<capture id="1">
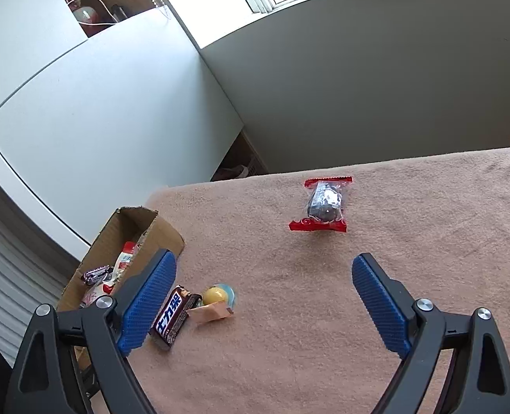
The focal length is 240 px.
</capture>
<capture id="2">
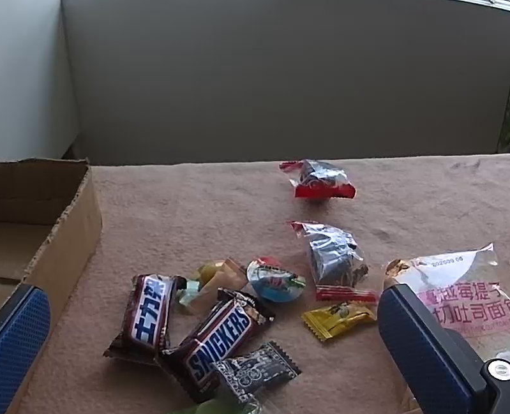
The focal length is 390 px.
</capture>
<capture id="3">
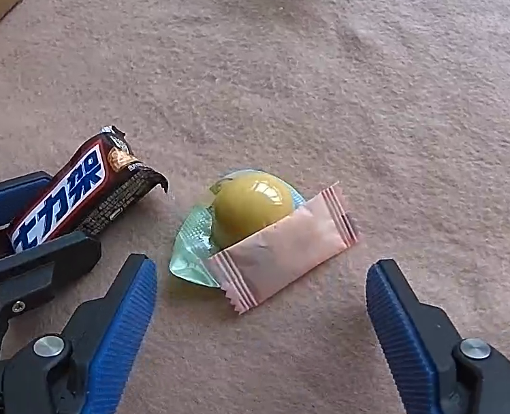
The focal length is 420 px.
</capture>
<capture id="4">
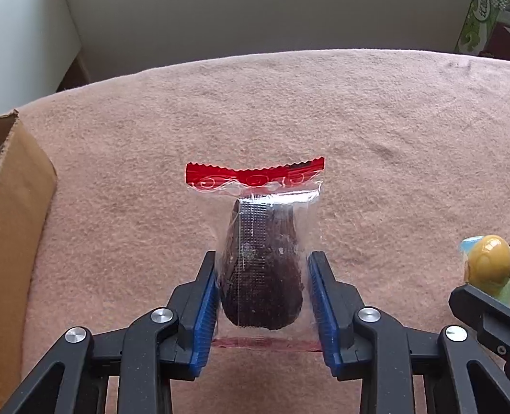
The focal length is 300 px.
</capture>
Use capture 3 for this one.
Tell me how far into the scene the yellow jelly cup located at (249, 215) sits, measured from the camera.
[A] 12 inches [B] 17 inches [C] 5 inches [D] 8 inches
C
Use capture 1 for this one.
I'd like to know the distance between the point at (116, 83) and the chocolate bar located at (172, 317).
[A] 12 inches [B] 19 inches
B
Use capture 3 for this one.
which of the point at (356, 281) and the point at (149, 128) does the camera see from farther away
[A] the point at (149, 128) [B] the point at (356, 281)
A
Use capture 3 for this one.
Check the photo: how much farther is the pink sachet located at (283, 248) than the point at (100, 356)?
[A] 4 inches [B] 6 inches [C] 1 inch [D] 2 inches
D
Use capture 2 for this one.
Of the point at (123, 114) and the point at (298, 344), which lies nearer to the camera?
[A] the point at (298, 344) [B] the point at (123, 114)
A
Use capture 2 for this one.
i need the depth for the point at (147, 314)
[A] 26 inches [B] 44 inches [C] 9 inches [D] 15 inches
C
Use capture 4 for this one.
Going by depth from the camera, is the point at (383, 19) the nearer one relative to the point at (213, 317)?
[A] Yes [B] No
B
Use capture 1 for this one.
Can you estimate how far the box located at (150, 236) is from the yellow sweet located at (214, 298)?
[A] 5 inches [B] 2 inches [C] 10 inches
A
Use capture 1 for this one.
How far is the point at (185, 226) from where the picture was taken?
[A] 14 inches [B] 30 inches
A
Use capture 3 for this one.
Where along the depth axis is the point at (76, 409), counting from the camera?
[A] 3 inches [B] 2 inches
A
